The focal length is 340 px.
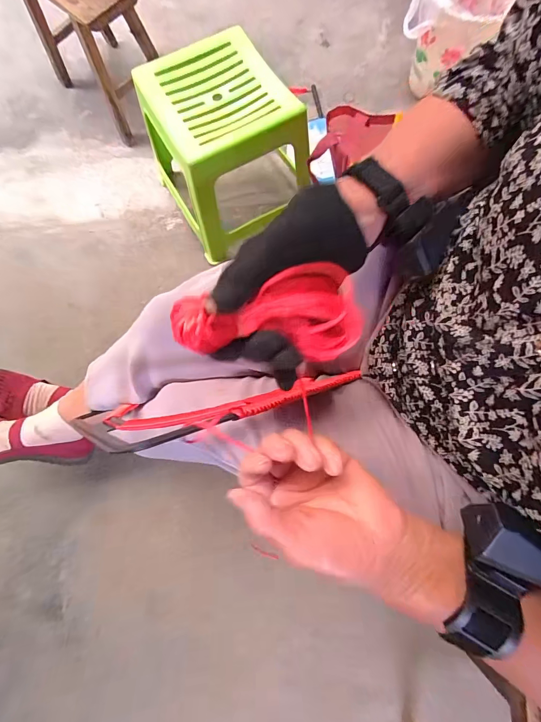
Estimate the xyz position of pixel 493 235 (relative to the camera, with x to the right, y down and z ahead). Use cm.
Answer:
(13.6, -7.7, 20.6)

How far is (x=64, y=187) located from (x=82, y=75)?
431 mm

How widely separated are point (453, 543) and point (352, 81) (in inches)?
46.49

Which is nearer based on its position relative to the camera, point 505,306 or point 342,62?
point 505,306

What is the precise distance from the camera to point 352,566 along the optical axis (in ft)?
0.71

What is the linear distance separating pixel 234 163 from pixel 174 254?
0.30m

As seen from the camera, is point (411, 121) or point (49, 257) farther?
point (49, 257)

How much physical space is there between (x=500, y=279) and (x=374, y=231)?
0.360 feet

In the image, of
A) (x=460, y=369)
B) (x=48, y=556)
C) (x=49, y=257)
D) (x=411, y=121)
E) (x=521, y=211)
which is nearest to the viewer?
(x=521, y=211)

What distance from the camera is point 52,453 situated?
0.64 metres

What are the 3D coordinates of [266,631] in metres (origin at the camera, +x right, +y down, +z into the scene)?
(-0.010, 0.607, 0.754)

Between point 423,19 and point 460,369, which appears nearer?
point 460,369

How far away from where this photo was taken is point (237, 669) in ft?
2.41

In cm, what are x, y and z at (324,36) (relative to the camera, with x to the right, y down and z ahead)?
(16.6, -100.9, 104.5)

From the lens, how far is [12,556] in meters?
0.73

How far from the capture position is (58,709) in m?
0.68

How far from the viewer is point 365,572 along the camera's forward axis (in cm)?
21.8

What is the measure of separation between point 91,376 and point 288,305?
384 millimetres

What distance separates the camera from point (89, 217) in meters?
0.89

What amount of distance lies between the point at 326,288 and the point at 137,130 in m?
1.00

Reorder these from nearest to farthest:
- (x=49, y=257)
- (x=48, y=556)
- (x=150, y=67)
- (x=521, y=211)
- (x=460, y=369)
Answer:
1. (x=521, y=211)
2. (x=460, y=369)
3. (x=150, y=67)
4. (x=48, y=556)
5. (x=49, y=257)

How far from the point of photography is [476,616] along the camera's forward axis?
21.2 centimetres

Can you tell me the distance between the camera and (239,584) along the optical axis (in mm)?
773
